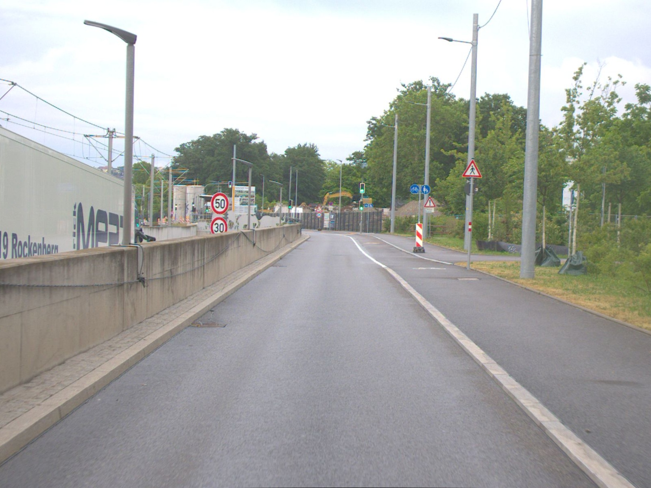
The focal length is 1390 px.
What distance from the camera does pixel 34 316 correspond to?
36.8 ft

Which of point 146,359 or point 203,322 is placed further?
point 203,322

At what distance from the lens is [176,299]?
20436 mm

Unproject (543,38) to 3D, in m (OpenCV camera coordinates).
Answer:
(5.27, -4.95, 33.62)

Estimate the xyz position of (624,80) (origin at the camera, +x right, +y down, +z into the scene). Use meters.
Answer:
(8.11, -4.41, 37.70)

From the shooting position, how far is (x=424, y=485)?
26.4 feet

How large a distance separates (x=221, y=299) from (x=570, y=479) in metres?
15.5

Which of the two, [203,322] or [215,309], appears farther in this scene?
[215,309]

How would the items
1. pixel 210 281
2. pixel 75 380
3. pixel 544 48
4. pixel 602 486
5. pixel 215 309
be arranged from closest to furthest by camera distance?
pixel 602 486 < pixel 75 380 < pixel 215 309 < pixel 210 281 < pixel 544 48

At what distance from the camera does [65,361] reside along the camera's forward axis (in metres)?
12.5

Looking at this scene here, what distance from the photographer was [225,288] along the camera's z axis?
88.1 feet

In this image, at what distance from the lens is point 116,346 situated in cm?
1471

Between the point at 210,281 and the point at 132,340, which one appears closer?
the point at 132,340

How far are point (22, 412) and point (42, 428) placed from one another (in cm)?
63

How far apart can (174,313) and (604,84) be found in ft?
68.6

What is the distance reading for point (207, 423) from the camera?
1035cm

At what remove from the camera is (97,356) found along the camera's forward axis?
44.7ft

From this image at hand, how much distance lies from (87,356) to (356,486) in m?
6.08

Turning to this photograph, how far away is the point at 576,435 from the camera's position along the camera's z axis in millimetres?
9493

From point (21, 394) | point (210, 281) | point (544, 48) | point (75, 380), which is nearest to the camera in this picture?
point (21, 394)

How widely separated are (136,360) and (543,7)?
22.1 meters

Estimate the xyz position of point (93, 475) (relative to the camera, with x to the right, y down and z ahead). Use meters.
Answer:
(-1.37, 1.36, 8.25)

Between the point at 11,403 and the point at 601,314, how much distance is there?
12880 mm
